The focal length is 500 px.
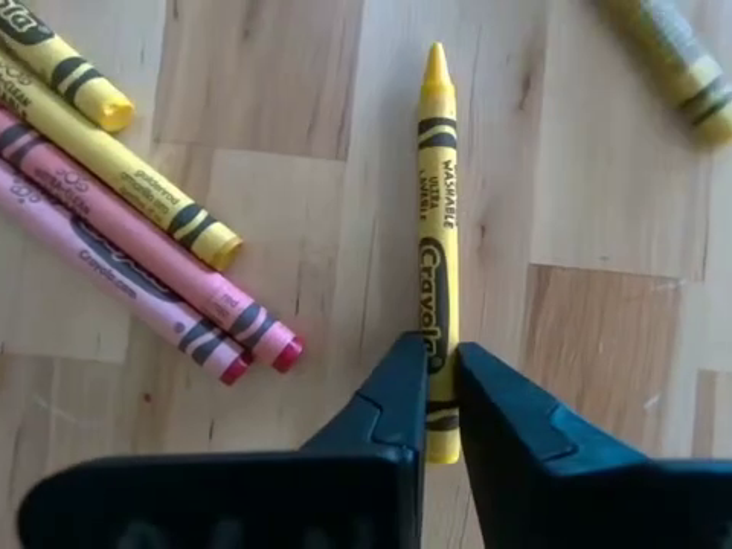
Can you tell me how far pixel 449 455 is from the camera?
9.7cm

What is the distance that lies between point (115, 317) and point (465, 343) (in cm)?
7.1

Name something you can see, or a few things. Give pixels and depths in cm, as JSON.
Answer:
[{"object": "worktop", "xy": [626, 336], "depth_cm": 10.3}, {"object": "yellow crayon", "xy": [433, 229], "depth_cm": 9.7}, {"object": "pink crayon", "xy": [77, 243], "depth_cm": 10.2}]

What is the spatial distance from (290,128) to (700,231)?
9.1cm

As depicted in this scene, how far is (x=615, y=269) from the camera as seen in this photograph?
103mm

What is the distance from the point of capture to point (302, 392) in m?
0.103

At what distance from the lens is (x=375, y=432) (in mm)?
65

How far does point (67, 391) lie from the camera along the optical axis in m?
0.103

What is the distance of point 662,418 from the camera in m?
0.103

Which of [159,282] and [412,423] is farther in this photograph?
[159,282]

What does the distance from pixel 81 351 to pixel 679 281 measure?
12.6 cm

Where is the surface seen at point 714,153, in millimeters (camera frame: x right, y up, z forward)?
(77, 27, 103)

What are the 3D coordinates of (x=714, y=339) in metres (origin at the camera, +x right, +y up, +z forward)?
(0.077, -0.014, 0.103)

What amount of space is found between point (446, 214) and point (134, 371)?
0.070 m

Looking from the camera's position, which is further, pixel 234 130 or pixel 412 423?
pixel 234 130

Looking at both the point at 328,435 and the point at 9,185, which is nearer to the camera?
the point at 328,435

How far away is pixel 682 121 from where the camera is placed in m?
0.103

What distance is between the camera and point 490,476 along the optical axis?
3.02 inches
